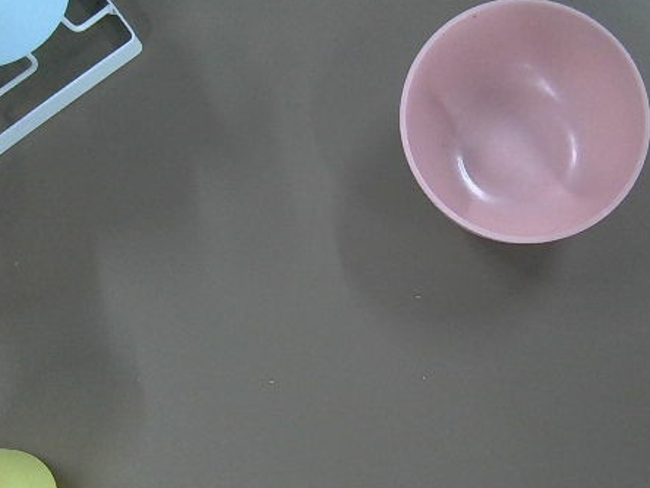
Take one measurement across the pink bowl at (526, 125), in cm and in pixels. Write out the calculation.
Real size ≈ 13.4 cm
Edge pixels: (400, 120), (649, 120)
Size in the image = 649 − 400 = 249 px
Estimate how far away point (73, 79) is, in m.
0.409
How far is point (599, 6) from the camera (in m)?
0.425
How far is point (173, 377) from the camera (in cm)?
40.1
